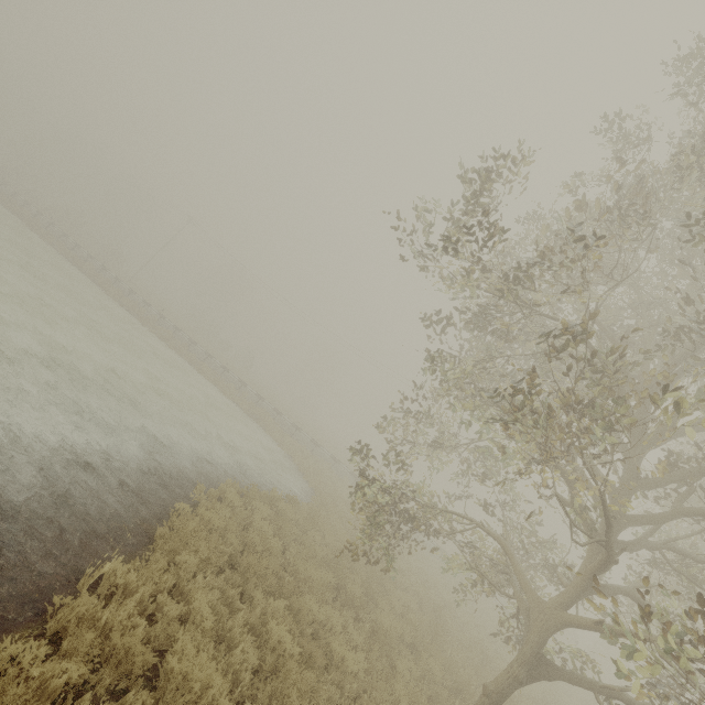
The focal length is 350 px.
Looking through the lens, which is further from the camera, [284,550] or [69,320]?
[69,320]

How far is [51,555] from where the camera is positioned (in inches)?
194

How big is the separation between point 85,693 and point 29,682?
2.89 ft

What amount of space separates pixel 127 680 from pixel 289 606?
12.7 feet

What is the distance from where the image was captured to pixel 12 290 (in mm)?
14609

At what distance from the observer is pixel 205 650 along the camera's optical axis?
4828 mm

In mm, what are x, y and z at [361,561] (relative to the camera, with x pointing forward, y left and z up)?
(12797, -340, -7578)

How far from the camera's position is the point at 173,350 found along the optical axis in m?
26.8

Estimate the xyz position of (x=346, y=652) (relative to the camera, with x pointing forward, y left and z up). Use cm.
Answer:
(660, 11, -562)

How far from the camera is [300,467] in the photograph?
20.7 m

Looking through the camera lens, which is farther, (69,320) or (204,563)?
(69,320)

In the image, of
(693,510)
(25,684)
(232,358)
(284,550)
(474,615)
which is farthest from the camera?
(232,358)

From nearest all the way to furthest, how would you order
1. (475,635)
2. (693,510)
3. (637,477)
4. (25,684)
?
(25,684) < (693,510) < (637,477) < (475,635)

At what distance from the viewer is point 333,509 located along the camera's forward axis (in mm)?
16234

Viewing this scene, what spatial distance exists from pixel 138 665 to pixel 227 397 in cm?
2195

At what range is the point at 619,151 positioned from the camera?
9109mm

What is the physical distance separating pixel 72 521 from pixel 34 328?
10130 millimetres

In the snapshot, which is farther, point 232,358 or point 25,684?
point 232,358

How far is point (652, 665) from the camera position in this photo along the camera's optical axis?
4.40 meters

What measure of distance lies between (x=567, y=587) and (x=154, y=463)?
10.4m

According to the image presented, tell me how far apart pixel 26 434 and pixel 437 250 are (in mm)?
8836
